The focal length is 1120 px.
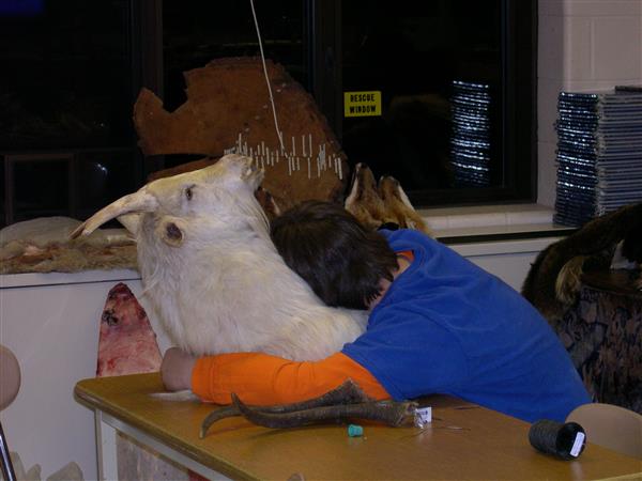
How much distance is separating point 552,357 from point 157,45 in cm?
202

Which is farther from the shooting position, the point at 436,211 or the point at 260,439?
the point at 436,211

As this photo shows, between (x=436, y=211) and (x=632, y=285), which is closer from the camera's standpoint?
(x=632, y=285)

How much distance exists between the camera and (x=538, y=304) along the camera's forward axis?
360 cm

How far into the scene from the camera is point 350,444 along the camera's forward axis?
6.39 feet

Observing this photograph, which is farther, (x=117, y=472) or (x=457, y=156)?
(x=457, y=156)

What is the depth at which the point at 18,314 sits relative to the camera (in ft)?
10.9

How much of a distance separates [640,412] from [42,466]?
179cm

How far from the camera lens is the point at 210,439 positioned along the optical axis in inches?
79.4

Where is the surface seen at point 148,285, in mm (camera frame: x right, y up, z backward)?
(-352, -93, -2291)

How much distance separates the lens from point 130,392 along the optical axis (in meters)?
2.45

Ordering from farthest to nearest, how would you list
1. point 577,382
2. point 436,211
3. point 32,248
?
point 436,211 → point 32,248 → point 577,382

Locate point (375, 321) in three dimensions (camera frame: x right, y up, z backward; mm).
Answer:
(106, -158, -2197)

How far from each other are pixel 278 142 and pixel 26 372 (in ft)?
3.62

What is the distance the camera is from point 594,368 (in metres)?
3.51

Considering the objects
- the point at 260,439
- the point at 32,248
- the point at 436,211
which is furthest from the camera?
the point at 436,211

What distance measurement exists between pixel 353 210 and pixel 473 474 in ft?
6.07

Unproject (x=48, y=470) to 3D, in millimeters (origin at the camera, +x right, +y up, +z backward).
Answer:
(-817, -692, -3373)

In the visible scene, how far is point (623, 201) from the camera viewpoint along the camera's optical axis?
396 centimetres

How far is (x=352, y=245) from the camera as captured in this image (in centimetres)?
221

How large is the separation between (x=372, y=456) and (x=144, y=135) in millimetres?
1918

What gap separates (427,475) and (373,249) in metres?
0.58

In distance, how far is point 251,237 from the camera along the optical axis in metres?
2.27
